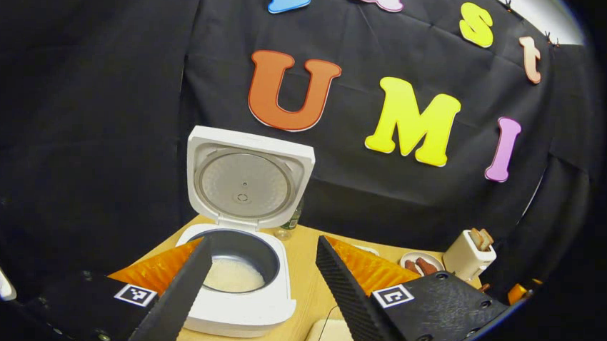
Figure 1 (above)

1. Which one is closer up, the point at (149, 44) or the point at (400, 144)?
The point at (149, 44)
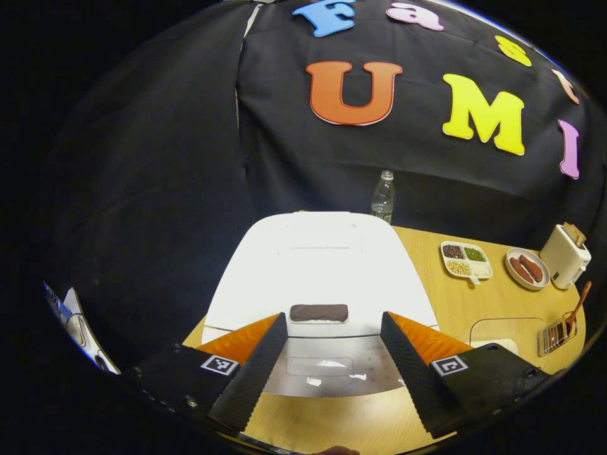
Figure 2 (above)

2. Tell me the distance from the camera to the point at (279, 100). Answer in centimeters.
55.0 cm
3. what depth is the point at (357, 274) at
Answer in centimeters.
21.1 cm
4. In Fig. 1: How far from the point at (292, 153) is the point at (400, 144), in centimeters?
52.0 cm
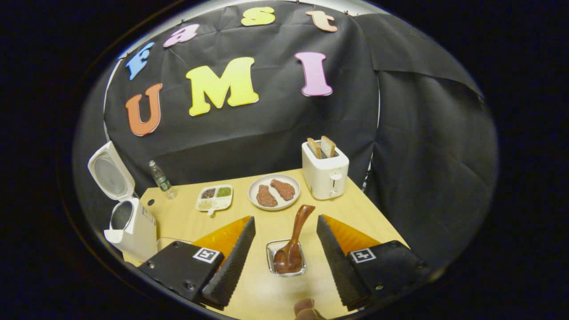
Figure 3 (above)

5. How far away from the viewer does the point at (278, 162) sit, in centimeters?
78.7 cm
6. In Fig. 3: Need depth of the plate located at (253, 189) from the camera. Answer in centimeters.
56.3 cm
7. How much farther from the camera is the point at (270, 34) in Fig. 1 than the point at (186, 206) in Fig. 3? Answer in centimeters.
15.2 cm
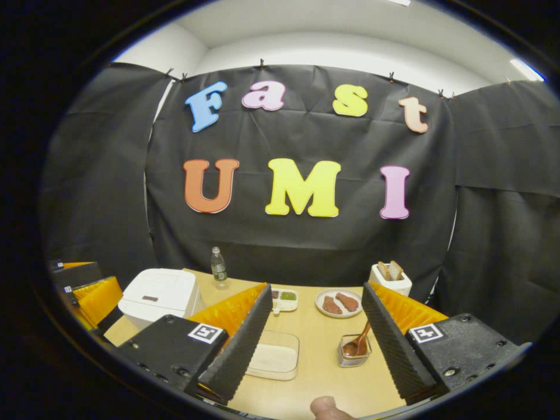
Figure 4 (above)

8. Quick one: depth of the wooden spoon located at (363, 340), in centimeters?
35.1 cm
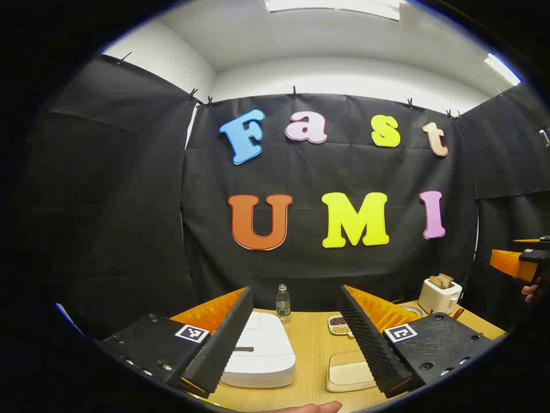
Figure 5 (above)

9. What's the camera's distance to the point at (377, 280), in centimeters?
71.5 cm
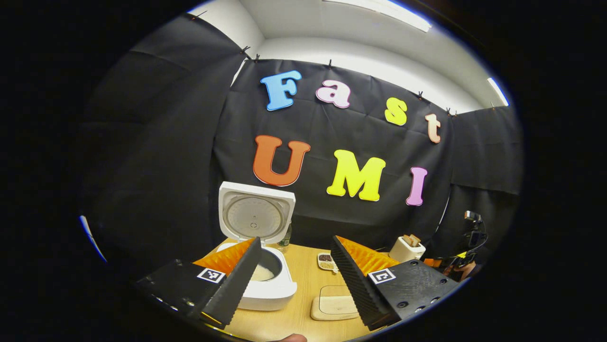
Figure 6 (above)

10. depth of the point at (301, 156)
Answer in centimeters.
81.4 cm
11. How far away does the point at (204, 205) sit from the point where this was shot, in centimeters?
73.6 cm
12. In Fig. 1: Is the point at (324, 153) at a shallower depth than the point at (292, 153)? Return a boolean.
False
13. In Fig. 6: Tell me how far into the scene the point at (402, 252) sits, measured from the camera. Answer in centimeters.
53.6 cm
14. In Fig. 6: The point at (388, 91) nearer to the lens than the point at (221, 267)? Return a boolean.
False
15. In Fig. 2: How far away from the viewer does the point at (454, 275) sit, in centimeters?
36.2 cm
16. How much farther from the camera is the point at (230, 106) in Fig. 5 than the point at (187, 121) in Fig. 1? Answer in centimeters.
16.0 cm
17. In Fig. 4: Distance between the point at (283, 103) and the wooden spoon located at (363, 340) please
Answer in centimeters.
122.4 cm
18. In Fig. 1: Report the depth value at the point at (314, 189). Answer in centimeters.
81.5 cm
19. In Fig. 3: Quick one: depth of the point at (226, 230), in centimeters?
10.7 cm
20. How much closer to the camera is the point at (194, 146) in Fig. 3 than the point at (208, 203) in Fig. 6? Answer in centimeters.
12.7 cm
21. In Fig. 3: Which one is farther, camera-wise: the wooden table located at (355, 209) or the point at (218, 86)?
The point at (218, 86)
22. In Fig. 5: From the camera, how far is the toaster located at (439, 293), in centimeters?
38.3 cm
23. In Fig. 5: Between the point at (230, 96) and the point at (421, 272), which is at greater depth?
The point at (230, 96)
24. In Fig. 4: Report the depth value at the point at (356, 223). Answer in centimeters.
88.2 cm
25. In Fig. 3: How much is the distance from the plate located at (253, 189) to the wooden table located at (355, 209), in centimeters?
40.1 cm
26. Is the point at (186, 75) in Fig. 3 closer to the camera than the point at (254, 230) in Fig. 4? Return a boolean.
True
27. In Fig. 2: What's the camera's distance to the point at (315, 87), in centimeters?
49.6 cm
